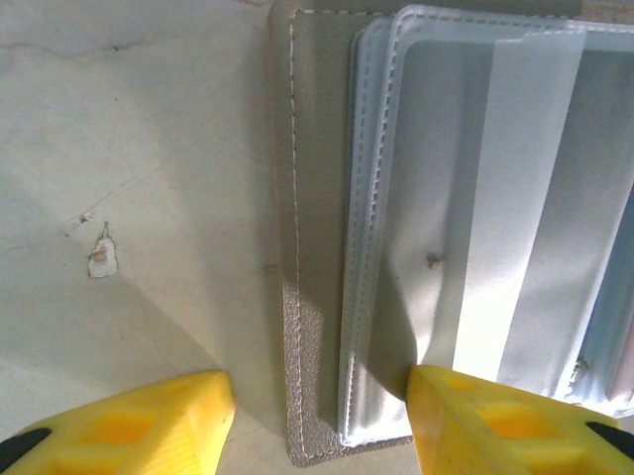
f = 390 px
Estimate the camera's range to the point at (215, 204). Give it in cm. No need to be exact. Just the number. 8
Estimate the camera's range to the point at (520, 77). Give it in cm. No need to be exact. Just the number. 7
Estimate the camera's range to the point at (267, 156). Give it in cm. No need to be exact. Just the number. 8
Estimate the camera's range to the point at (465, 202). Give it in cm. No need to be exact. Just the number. 8
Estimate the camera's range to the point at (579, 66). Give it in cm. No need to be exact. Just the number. 7
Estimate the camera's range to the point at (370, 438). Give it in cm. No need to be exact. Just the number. 10
